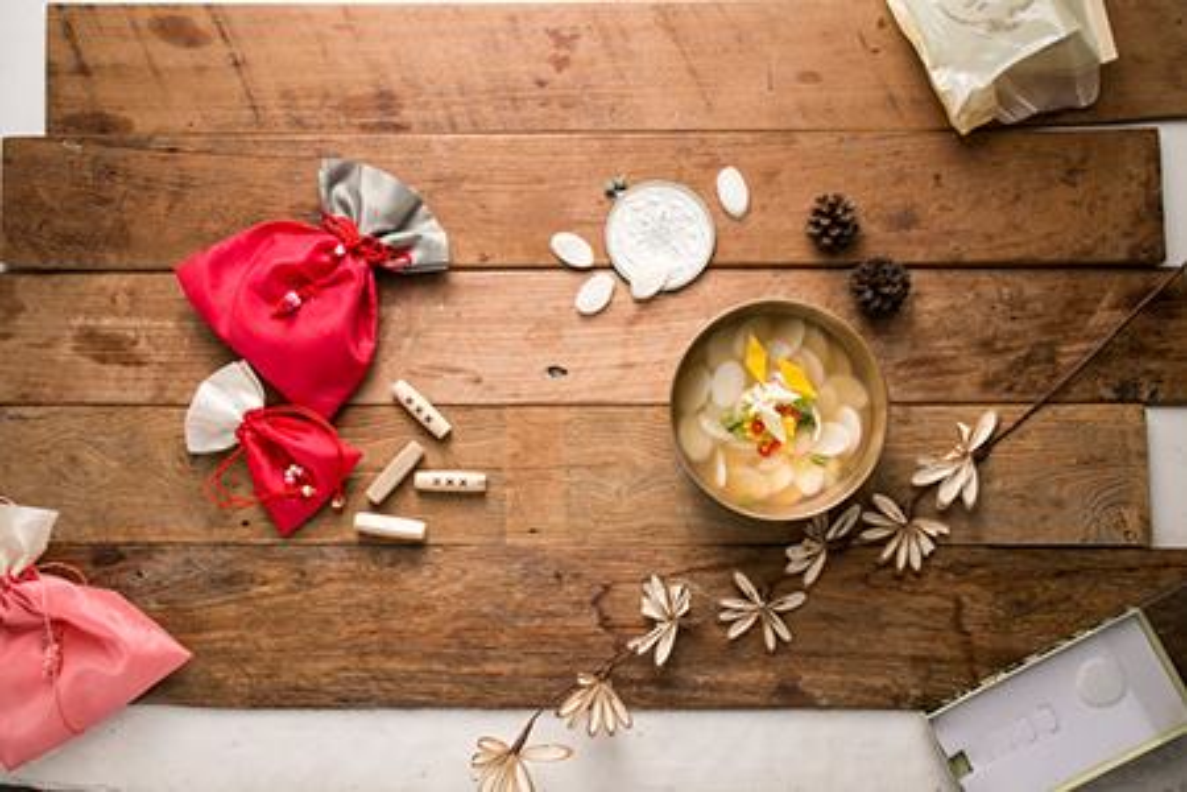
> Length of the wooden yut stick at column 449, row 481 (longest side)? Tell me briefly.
around 5 cm
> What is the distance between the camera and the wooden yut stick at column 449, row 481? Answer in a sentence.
I'd say 68 cm.
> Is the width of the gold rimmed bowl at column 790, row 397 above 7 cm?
Yes.
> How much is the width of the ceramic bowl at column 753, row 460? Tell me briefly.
Probably around 16 cm.
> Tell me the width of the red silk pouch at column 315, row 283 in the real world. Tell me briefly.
13 cm
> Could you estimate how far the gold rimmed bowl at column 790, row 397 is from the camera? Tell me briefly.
Looks like 63 cm.
